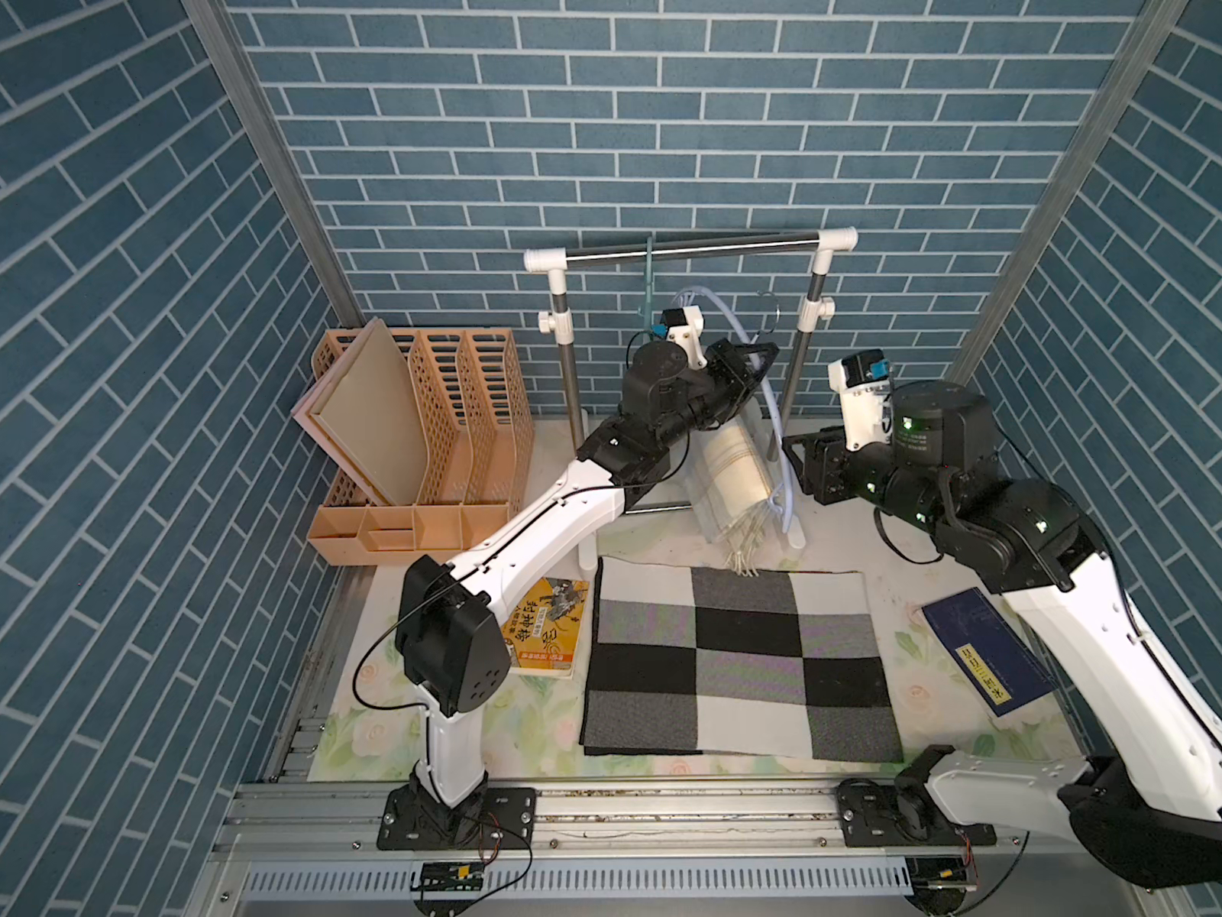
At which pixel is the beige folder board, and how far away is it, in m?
(366, 403), 0.949 m
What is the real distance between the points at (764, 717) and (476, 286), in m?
0.87
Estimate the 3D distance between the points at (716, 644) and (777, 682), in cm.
10.6
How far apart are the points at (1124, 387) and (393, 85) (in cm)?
109.9
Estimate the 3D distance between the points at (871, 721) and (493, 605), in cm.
63.9
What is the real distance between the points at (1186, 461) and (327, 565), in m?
1.28
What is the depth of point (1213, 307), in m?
0.66
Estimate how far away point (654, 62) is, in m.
0.76
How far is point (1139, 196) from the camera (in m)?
0.76
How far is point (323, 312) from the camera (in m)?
1.00
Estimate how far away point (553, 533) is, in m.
0.53
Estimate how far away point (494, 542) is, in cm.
51.1
